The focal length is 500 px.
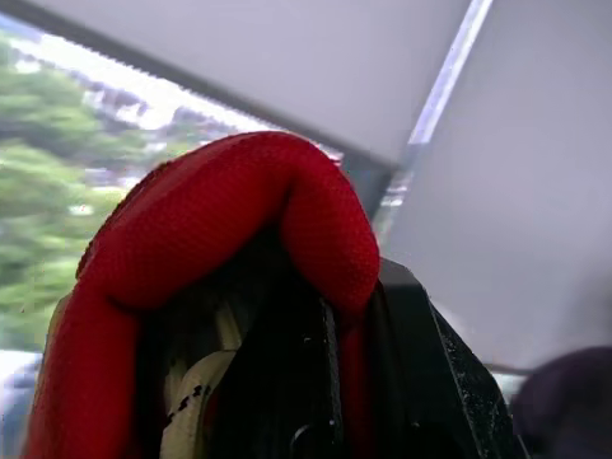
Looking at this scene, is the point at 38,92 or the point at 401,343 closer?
the point at 401,343

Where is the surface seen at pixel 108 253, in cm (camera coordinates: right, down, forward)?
(-2.7, 0.3, 6.9)

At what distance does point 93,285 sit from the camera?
71 millimetres

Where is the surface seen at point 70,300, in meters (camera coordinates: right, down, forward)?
(-0.033, 0.010, 0.071)

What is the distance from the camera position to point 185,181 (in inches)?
2.64

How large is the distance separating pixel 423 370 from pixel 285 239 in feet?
0.084

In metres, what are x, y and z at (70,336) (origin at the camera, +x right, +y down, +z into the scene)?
(-0.032, 0.015, 0.068)

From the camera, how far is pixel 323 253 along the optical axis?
0.231ft

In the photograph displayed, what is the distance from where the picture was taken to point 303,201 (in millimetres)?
69

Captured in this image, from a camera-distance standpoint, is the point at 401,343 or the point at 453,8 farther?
the point at 453,8

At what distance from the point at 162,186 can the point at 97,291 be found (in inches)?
0.70

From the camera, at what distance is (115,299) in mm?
72

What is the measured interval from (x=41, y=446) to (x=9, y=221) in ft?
2.958

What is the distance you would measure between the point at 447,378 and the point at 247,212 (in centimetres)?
3.4

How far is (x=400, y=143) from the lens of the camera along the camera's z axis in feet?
3.915

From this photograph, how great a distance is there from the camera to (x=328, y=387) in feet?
0.203

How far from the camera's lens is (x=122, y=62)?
2.733ft

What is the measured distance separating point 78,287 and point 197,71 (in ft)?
2.910

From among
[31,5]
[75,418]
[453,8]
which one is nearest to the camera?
[75,418]

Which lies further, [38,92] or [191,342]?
[38,92]

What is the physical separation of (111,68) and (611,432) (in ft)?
3.485

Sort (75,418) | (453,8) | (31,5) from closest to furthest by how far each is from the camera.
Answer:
(75,418) < (31,5) < (453,8)

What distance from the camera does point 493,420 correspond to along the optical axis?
62mm
